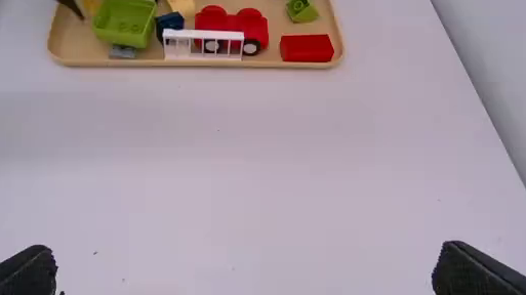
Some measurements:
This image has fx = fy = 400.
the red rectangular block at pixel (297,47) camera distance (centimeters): 51
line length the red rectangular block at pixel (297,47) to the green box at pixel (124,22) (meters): 0.22
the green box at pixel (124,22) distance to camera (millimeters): 499
